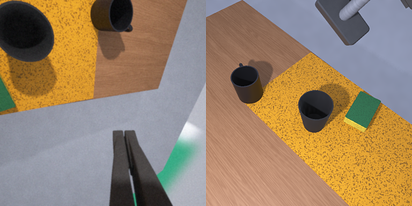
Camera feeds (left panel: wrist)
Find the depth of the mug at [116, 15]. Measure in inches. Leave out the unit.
14.1
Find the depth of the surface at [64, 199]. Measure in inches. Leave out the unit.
85.9
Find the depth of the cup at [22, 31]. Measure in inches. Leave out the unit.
10.9
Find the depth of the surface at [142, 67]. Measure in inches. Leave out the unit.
21.6
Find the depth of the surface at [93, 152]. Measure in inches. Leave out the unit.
82.2
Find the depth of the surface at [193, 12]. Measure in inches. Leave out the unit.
77.2
